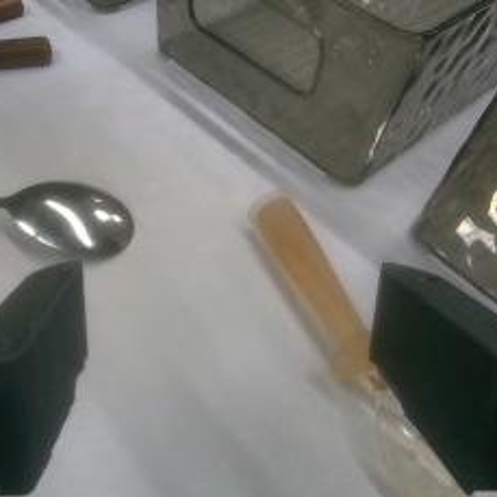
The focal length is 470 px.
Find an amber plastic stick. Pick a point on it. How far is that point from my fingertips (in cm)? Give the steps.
Where the fingertips would meet: at (223, 296), depth: about 11.2 cm
Amber plastic stick: at (289, 241), depth: about 18.8 cm
Forward = object depth - fingertip depth = 18.8 - 11.2 = 7.6 cm
Right of the fingertips: about 3.3 cm
Down from the fingertips: about -1.6 cm
Distance = sqrt(forward^2 + right^2 + down^2) = sqrt(7.6^2 + 3.3^2 + (-1.6)^2) = 8.4 cm
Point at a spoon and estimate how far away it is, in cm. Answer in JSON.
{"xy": [64, 211], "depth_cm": 19.8}
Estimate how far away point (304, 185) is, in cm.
22.3
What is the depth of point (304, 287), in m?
0.18
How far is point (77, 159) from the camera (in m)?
0.23
